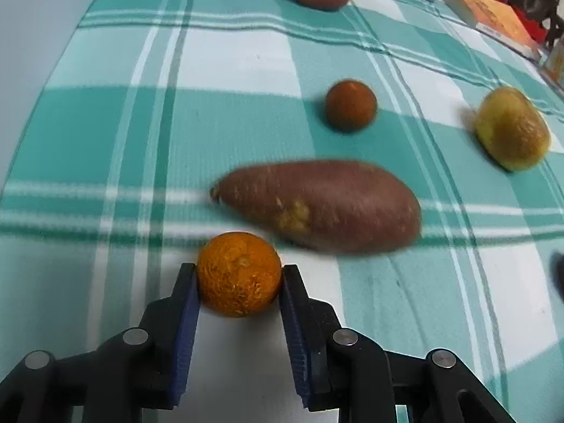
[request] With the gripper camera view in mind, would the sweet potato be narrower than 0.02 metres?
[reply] No.
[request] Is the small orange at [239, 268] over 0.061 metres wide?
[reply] No.
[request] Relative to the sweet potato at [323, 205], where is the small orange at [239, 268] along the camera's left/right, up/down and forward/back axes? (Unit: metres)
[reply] 0.031 left; 0.020 down; 0.014 back
